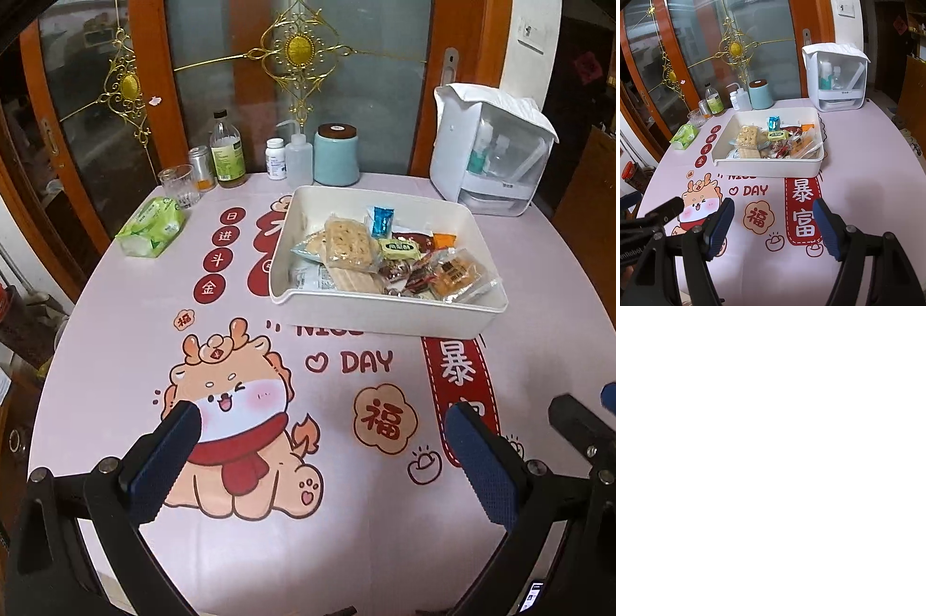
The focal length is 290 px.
<question>What is the distance between the camera and the green tissue pack @ (151, 227) in cm? Format: JSON</question>
<answer>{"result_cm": 50.6}</answer>
<question>Pick the nearer of the tumbler @ (178, 185) and the orange biscuit pack @ (456, 275). Format: JSON</question>
<answer>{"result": "orange biscuit pack"}</answer>
<question>The white rectangular bin @ (386, 315) and the squeeze bottle @ (298, 156): which of them is farther from the lens? Format: JSON</question>
<answer>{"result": "squeeze bottle"}</answer>
